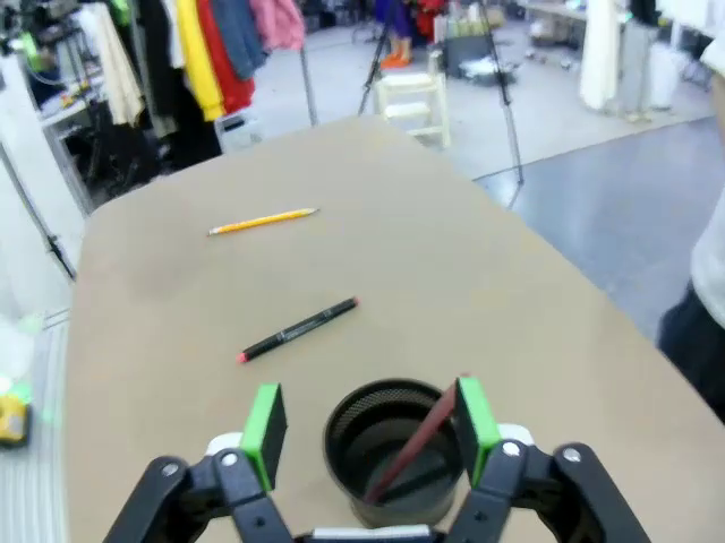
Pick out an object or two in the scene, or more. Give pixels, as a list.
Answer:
- pen holder (391, 454)

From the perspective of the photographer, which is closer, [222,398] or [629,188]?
[222,398]

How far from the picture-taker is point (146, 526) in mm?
76

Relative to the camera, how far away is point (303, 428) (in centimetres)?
33.5

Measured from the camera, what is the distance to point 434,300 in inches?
16.53

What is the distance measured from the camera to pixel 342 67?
4.135 m

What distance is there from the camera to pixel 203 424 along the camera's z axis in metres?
0.344

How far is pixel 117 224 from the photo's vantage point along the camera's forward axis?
611mm

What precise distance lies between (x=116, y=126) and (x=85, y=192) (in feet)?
1.978

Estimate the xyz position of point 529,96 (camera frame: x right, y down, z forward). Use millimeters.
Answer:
(1481, -1641, 3210)

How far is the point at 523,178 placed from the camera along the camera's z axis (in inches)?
88.83

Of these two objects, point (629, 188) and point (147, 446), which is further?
point (629, 188)

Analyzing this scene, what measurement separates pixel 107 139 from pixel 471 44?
336.0 cm

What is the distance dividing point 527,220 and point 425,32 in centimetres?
296.1

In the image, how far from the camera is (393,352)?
381 mm

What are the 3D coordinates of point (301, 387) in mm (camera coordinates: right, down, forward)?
(-56, 97, 364)

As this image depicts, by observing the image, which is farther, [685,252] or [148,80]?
[685,252]

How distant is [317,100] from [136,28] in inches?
92.06
